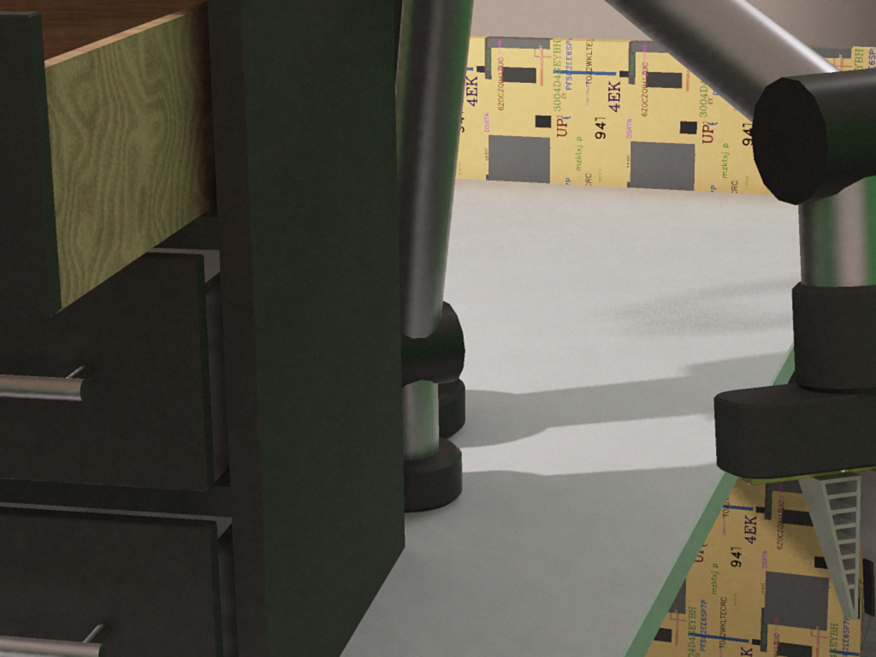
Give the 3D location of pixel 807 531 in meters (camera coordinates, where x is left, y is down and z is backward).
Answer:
(-0.467, 0.257, -2.505)

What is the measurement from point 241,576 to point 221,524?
315 mm

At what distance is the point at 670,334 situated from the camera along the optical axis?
183.4 cm

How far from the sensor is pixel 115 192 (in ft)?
2.85

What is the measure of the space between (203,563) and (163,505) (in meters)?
0.04

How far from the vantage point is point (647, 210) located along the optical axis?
7.662 ft

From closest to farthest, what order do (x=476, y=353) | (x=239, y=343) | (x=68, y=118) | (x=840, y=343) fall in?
1. (x=68, y=118)
2. (x=840, y=343)
3. (x=239, y=343)
4. (x=476, y=353)

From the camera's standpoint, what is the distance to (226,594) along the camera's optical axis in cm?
105.0

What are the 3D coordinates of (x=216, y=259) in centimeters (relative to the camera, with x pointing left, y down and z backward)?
(14.7, -4.5, -131.0)

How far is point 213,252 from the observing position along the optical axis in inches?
51.53

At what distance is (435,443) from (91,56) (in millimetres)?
635

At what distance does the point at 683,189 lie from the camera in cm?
243.7

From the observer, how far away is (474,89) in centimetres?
248.7

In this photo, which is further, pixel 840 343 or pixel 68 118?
pixel 840 343

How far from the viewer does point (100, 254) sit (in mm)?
854

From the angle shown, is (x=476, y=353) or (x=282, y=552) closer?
(x=282, y=552)

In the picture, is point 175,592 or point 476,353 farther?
point 476,353

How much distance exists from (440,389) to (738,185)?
3.107 ft

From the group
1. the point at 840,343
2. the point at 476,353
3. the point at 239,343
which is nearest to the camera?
the point at 840,343

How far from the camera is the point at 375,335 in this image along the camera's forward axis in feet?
4.06

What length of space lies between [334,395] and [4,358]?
213 mm

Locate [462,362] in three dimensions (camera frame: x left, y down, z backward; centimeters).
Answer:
(-1.7, 2.4, -140.3)

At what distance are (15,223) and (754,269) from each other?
4.462 ft
